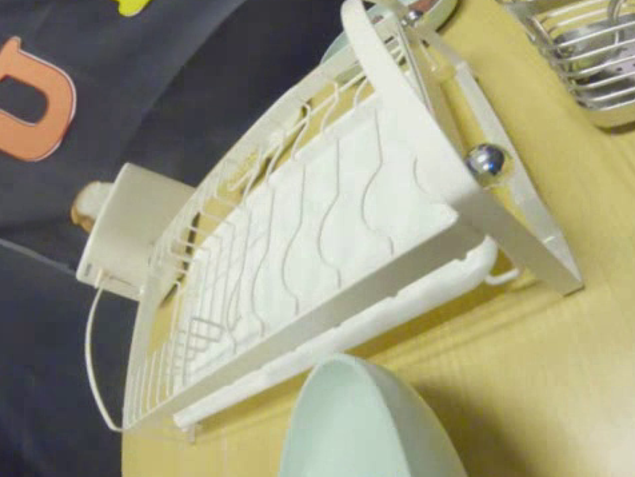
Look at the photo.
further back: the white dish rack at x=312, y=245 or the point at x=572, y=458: The white dish rack at x=312, y=245
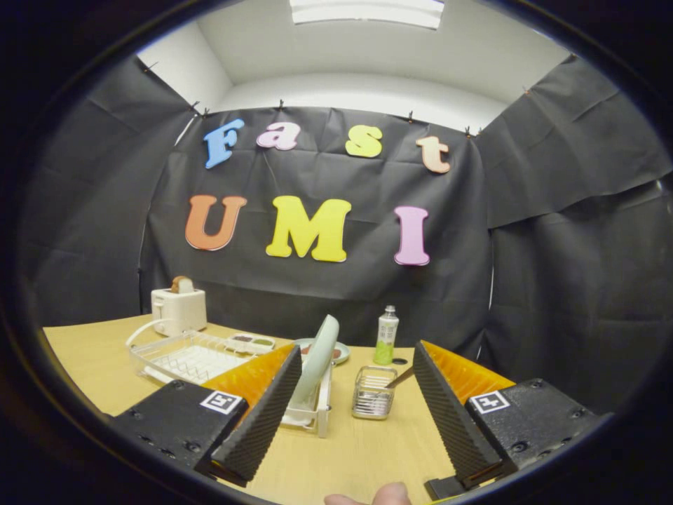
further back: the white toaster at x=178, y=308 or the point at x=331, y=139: The point at x=331, y=139
